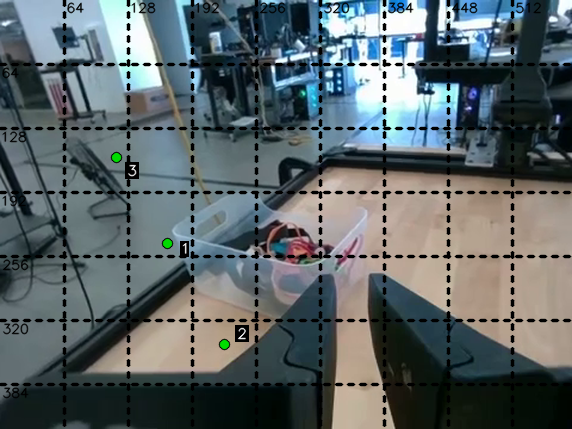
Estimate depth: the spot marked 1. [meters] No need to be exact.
Close to 2.4m.
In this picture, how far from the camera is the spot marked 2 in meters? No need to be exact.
0.4m.
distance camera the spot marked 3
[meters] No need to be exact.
It's 4.4m away.
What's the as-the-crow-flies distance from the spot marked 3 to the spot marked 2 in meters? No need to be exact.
That's roughly 4.4m.
